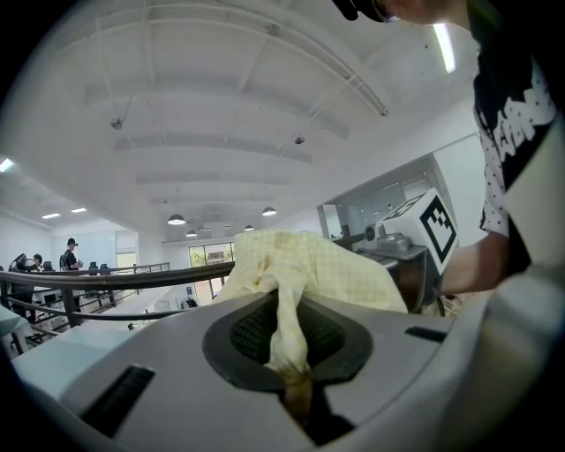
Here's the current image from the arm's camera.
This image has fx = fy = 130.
From the lens, point (x=306, y=130) is about 10 feet away.
Along the optical axis, point (x=161, y=238) is offset behind point (x=216, y=146) by 8 feet.
A string stretched from point (x=161, y=238) to point (x=326, y=178) would measure 27 feet.
The range offset of point (x=326, y=178) beyond point (x=237, y=109) is 7 feet.
Taking point (x=231, y=116) as the reference, point (x=394, y=191) is farther away by 5 feet.
